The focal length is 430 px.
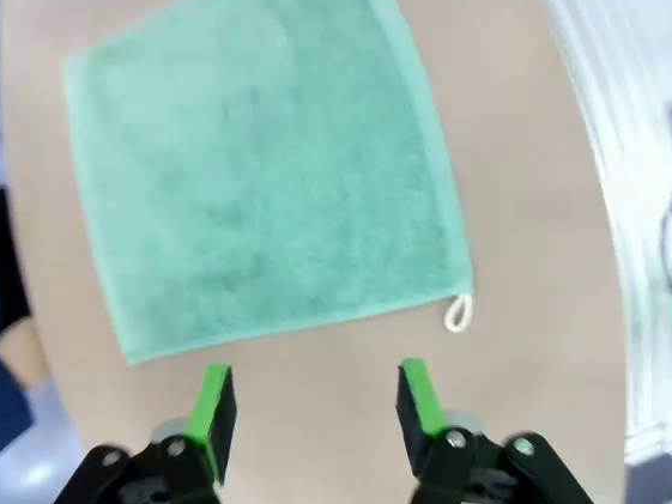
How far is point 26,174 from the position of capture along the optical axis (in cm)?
40.8

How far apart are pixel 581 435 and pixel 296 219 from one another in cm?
32.9

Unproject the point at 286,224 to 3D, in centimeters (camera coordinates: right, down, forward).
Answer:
(-4.1, -2.3, 36.1)

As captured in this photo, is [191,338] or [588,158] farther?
[191,338]

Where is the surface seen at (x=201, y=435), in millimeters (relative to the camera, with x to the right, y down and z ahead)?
(-34, 47, 101)

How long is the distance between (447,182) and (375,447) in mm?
240

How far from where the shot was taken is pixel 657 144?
425 mm

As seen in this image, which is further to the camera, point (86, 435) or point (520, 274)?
point (86, 435)

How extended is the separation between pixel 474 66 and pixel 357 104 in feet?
0.342

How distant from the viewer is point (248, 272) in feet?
1.212

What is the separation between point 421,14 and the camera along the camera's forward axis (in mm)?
329

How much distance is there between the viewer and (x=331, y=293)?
0.360 metres

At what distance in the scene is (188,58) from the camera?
36.4 centimetres

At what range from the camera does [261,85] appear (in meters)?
0.355

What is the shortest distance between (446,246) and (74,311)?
15.04 inches

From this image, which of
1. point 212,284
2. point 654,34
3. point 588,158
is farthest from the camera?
point 654,34

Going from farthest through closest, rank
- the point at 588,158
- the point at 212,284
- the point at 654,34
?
the point at 654,34 → the point at 212,284 → the point at 588,158

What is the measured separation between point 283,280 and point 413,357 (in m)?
0.128

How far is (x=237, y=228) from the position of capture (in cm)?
36.8

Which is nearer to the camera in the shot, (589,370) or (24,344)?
(589,370)

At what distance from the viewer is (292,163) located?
35.6cm

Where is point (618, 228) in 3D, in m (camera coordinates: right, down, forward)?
(0.337, -0.031, 0.442)

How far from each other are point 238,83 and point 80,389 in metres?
0.373
